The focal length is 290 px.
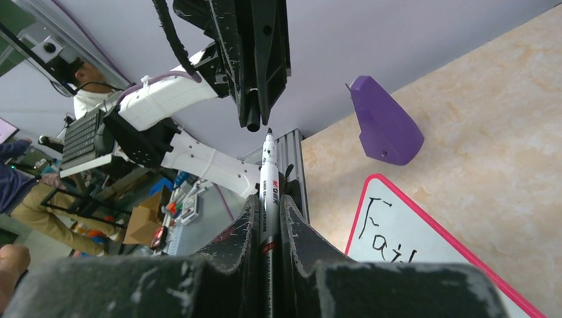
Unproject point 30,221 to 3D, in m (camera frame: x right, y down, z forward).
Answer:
(-2.266, 0.547, 2.554)

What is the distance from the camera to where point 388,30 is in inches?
27.49

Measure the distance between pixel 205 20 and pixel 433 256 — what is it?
31.6cm

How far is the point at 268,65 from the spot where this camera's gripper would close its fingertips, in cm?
15.4

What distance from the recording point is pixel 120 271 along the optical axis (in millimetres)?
33

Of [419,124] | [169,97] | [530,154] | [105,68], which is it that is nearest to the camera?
[169,97]

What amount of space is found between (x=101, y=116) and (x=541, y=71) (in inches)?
40.73

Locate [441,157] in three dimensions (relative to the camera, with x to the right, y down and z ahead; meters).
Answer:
(0.317, -0.007, 0.562)

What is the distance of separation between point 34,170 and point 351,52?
133.50 inches

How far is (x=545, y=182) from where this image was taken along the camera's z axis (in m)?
0.434

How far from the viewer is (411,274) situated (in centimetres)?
3.3

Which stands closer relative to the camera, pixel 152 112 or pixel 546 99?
pixel 152 112

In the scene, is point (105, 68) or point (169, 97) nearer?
point (169, 97)

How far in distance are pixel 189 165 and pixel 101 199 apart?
328.7 centimetres

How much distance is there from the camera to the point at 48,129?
124.82 inches

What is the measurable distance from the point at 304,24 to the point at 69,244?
10.667 ft

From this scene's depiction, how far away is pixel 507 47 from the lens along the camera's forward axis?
0.624 metres

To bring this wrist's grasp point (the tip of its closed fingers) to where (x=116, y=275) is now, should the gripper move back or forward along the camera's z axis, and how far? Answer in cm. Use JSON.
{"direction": "back", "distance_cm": 11.6}

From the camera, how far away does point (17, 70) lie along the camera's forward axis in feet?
9.118

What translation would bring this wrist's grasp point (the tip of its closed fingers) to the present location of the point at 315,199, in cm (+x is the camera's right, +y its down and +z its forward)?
(8.6, 7.2, 54.7)

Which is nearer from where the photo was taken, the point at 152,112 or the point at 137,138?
the point at 152,112

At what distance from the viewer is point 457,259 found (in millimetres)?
247

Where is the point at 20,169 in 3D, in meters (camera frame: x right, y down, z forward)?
(-2.517, 0.086, 2.729)

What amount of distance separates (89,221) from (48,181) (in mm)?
552

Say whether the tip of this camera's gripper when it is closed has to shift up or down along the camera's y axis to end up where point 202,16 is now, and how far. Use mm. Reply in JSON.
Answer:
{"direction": "up", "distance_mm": 157}

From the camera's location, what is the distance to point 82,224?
2929 mm

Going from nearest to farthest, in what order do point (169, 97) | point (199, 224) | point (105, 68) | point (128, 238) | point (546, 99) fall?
point (169, 97), point (546, 99), point (105, 68), point (199, 224), point (128, 238)
